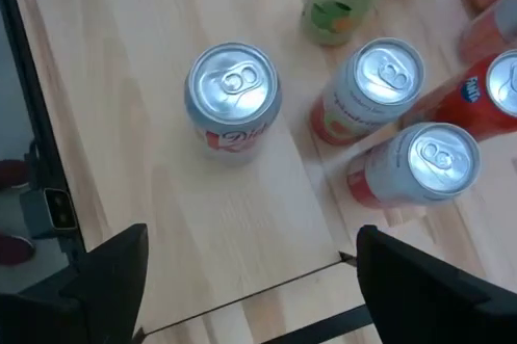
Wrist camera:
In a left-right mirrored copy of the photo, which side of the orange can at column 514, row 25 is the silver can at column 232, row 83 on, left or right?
Right.
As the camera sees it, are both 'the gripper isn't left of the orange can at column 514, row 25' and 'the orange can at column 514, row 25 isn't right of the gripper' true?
No.
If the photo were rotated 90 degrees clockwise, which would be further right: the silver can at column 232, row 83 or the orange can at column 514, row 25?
The orange can.
